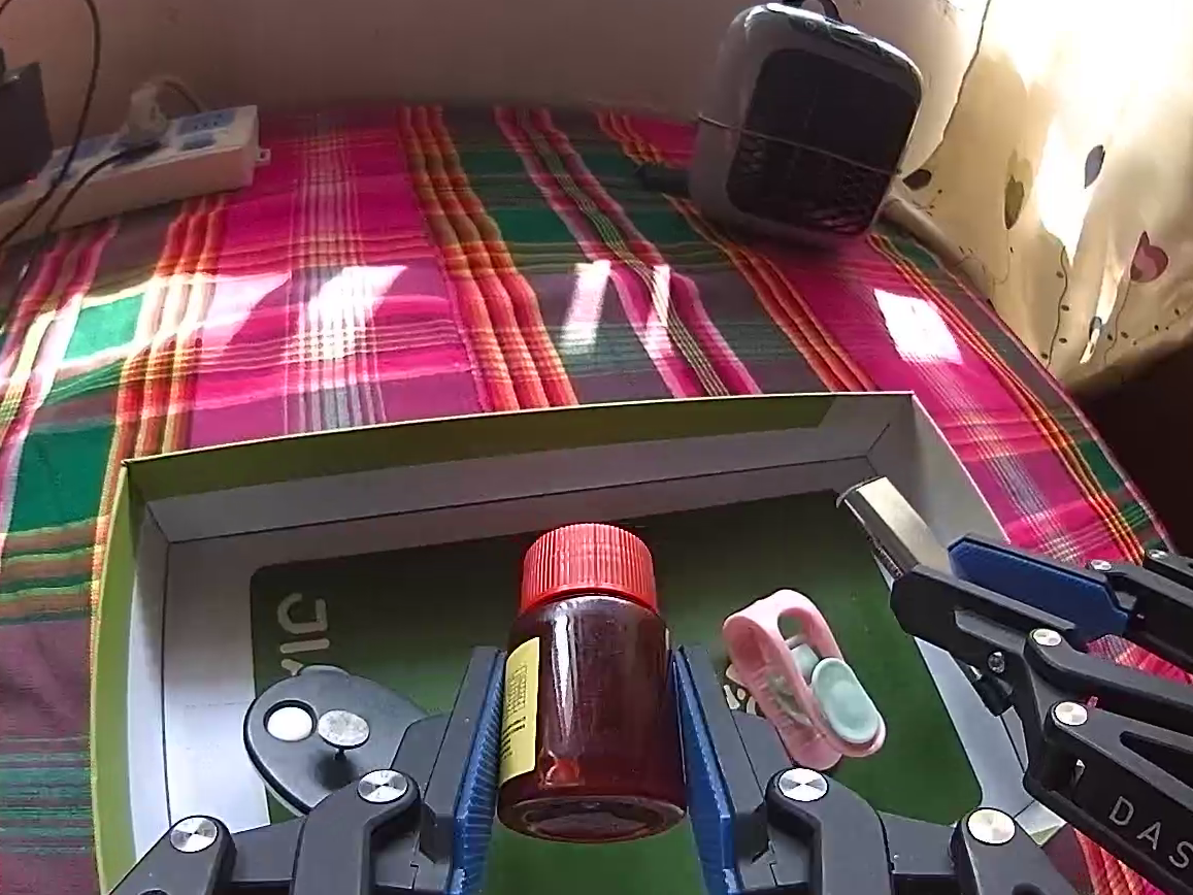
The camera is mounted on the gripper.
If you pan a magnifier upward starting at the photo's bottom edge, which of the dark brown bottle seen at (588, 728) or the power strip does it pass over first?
the dark brown bottle

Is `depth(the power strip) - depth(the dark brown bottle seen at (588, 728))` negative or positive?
positive

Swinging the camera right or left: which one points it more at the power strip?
left

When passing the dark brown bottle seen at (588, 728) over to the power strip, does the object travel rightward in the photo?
no

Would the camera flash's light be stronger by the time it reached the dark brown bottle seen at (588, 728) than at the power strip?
yes

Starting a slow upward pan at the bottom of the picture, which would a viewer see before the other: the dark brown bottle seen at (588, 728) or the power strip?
the dark brown bottle

